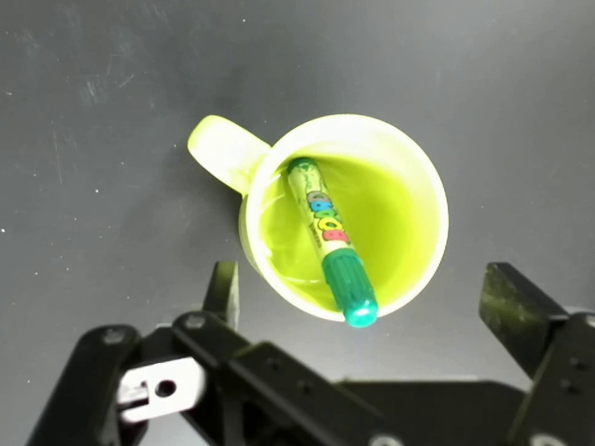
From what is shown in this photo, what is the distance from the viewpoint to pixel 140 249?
266mm

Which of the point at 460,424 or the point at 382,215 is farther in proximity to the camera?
the point at 382,215

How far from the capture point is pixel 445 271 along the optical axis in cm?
30.1

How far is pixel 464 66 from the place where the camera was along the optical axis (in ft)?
1.006

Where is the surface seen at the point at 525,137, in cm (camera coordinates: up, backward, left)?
(5.7, -31.3, -15.3)

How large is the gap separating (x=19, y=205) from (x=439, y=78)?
10.68 inches

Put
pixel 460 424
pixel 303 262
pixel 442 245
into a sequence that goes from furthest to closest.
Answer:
pixel 303 262 → pixel 442 245 → pixel 460 424

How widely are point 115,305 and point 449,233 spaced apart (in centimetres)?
21.4

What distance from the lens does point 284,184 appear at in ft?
0.902

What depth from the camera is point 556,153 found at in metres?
0.317

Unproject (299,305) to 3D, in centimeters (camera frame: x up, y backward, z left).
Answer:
(-3.4, -18.7, 0.0)

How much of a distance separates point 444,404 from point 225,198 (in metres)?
0.206

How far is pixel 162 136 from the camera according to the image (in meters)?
0.270

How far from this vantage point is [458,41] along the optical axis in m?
0.306

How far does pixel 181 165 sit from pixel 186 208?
26 millimetres

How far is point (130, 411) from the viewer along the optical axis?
0.336 feet

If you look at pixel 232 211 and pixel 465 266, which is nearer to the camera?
pixel 232 211

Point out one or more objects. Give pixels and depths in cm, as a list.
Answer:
- marker (327, 225): 21.1 cm
- mug (405, 199): 22.1 cm
